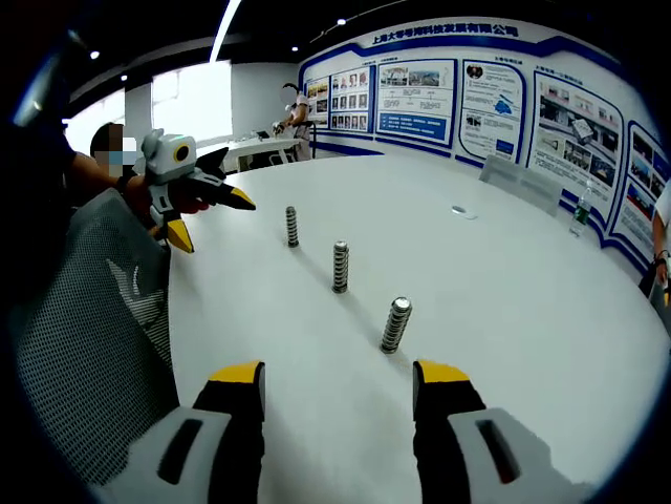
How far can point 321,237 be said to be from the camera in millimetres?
343

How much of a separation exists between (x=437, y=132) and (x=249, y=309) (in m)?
2.51

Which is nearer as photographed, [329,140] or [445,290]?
[445,290]

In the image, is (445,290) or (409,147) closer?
(445,290)

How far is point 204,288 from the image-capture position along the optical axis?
23.7 cm

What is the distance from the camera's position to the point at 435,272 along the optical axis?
0.909ft

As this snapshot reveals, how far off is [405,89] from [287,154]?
1.62 meters

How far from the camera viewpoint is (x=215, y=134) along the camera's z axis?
3.19 meters

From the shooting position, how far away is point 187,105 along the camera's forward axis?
2.52 metres

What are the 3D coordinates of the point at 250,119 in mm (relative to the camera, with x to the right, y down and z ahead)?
(-1740, -2707, 3421)

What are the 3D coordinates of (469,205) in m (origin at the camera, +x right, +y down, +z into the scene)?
(0.358, -0.148, 0.526)

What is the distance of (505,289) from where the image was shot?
24.8 cm

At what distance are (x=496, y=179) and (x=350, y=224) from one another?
901 millimetres

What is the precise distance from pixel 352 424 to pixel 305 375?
56mm

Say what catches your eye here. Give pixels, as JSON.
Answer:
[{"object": "mesh chair", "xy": [95, 316]}]

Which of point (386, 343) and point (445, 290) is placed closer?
point (386, 343)

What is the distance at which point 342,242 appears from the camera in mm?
217

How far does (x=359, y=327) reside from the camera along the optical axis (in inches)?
8.08
